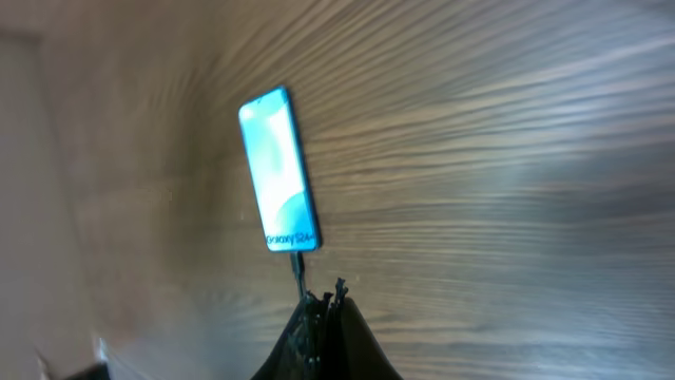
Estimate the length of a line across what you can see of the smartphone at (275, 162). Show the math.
True span ≈ 15.8 cm
Endpoints: (261, 96), (295, 250)
Span in the image = sqrt((295 - 261)^2 + (250 - 96)^2) = 158 px
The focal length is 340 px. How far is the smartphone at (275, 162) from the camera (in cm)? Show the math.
Distance from the camera = focal length * true span / span in the image = 340 * 15.8 / 158 = 34.0 cm
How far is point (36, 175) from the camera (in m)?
0.773
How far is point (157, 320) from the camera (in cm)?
60.5
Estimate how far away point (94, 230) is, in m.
0.742
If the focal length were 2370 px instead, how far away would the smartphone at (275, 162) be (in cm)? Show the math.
Distance from the camera = focal length * true span / span in the image = 2370 * 15.8 / 158 = 237.0 cm
